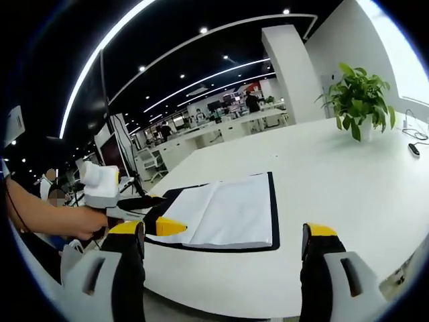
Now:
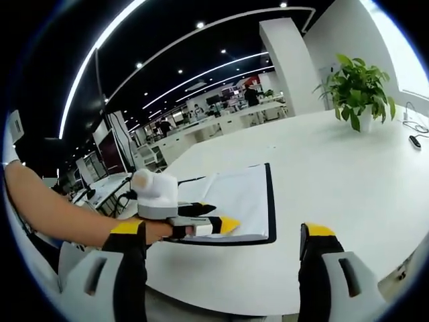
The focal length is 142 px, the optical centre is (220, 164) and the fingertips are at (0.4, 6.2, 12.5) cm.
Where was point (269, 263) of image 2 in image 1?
[272, 268]
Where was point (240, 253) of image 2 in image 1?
[244, 259]
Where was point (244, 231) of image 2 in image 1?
[248, 238]
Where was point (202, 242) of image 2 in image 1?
[205, 249]
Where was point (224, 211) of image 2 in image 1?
[228, 219]
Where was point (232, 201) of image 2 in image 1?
[236, 209]
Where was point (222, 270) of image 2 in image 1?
[224, 275]
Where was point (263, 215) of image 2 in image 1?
[266, 223]
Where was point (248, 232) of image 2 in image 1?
[252, 239]
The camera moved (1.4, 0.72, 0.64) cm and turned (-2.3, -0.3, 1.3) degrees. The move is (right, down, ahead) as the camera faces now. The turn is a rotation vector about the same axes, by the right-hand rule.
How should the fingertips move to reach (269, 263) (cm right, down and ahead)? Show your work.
Match in image 1: (272, 268)
Lens distortion: too large to triangulate
Depth ≈ 18.3 cm
Right of the camera ≈ 8.0 cm
Down from the camera ≈ 16.3 cm
From the fingertips = (right, down, depth) − fingertips = (8.0, 16.3, 18.3) − (0.4, 6.2, 12.5) = (7.6, 10.1, 5.8) cm
Is that point where the fingertips would close? no
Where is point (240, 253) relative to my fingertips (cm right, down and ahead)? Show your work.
Match in image 1: (244, 259)
Lens distortion: too large to triangulate
Depth ≈ 22.3 cm
Right of the camera ≈ 3.8 cm
Down from the camera ≈ 16.3 cm
From the fingertips = (right, down, depth) − fingertips = (3.8, 16.3, 22.3) − (0.4, 6.2, 12.5) = (3.4, 10.1, 9.8) cm
Is that point where the fingertips would close? no
